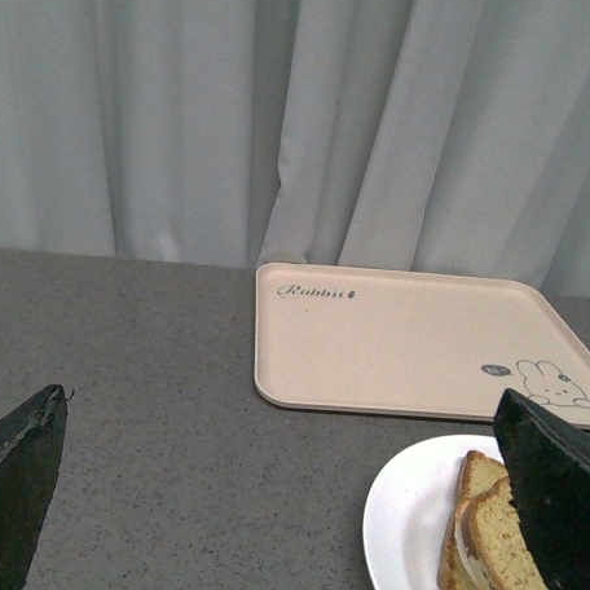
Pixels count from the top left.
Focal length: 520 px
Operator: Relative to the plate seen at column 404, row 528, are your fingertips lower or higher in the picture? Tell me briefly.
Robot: In the picture, the fingertips appear higher than the plate seen at column 404, row 528.
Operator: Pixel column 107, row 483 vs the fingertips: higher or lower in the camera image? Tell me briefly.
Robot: In the camera image, pixel column 107, row 483 appears lower than the fingertips.
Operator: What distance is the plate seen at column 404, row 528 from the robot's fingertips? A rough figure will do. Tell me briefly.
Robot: 33 cm.
